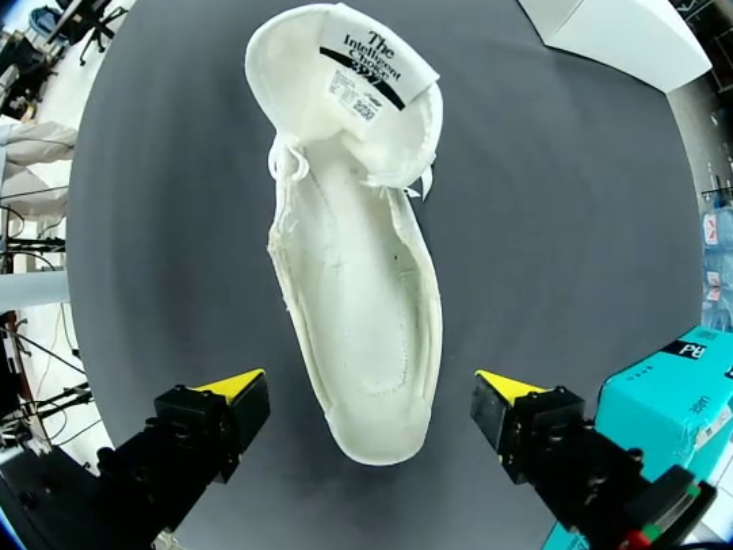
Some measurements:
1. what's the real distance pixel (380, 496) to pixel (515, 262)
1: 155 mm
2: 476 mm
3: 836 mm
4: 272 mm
4
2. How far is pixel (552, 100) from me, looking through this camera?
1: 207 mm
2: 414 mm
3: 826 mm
1
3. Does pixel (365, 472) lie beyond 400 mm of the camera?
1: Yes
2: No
2
